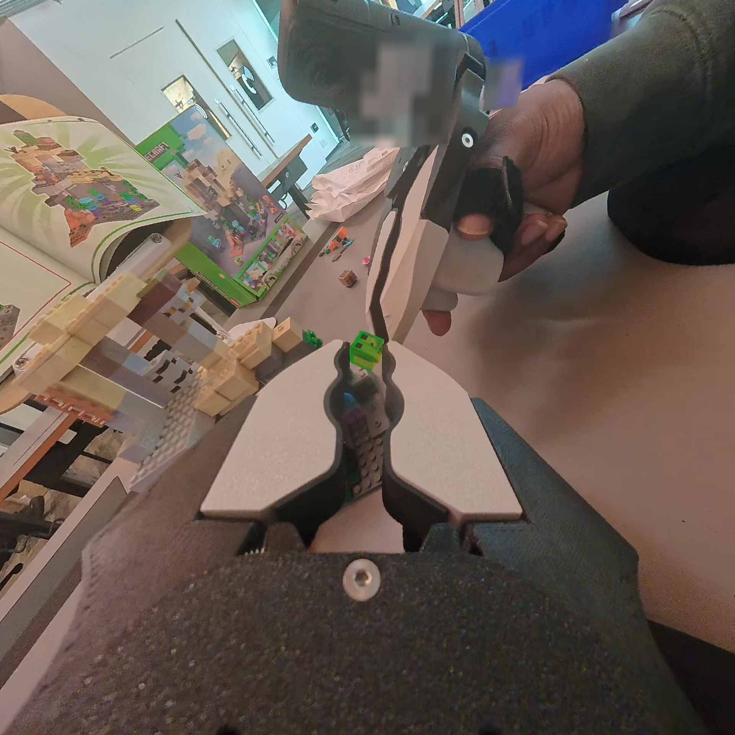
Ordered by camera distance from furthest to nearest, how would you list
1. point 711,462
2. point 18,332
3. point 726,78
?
1. point 18,332
2. point 726,78
3. point 711,462

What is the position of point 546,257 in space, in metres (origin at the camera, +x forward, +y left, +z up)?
(0.234, -0.135, 0.084)

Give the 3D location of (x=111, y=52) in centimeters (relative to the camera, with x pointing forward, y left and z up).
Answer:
(350.8, 291.6, 358.2)

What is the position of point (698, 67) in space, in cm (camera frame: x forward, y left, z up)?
(14.5, -15.6, 14.1)

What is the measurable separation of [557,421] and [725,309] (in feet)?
0.301

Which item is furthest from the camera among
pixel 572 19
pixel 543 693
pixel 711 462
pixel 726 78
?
pixel 572 19

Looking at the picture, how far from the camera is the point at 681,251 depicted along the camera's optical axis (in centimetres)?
16.8

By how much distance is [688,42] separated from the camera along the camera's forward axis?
14.4cm

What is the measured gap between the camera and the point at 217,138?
52.8 centimetres

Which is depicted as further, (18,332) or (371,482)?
(18,332)

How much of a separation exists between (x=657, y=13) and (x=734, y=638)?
0.875 feet

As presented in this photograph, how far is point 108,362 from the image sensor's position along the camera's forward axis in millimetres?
193

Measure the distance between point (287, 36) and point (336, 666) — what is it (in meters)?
0.226

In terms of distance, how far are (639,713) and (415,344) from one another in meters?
0.229

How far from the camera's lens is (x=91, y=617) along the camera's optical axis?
0.047 metres

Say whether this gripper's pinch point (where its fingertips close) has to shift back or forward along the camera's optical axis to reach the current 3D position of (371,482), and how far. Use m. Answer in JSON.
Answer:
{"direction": "forward", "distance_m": 0.056}

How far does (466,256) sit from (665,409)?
0.113 metres

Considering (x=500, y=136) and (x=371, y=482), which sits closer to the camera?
(x=500, y=136)

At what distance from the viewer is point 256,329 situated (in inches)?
8.28

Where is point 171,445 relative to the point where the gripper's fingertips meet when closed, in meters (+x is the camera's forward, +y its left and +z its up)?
(0.031, 0.110, -0.053)

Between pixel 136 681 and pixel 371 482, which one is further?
pixel 371 482

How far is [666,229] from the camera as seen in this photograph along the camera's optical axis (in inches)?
6.85

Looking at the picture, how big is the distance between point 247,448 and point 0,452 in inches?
207.70

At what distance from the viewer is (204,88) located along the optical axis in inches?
165.46

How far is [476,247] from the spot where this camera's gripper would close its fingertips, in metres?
0.075

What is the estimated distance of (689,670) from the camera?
0.086 m

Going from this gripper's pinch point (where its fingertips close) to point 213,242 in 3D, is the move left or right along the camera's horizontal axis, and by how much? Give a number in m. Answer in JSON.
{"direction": "left", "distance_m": 0.256}
